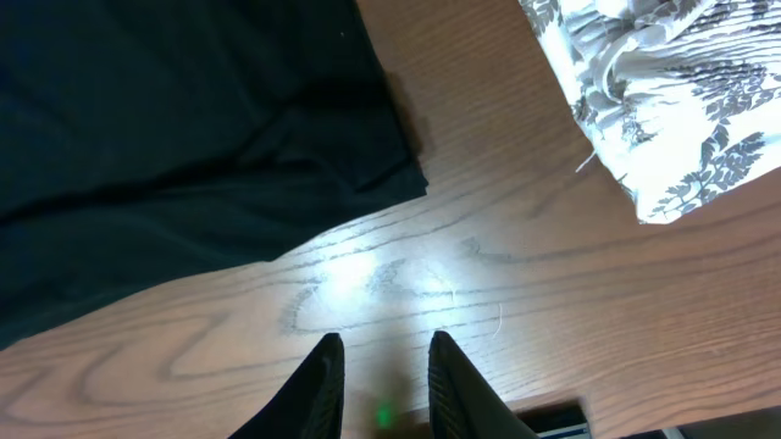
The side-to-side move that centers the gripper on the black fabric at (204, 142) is 0.129 metres left.
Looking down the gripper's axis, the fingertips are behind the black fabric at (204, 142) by 0.201 metres.
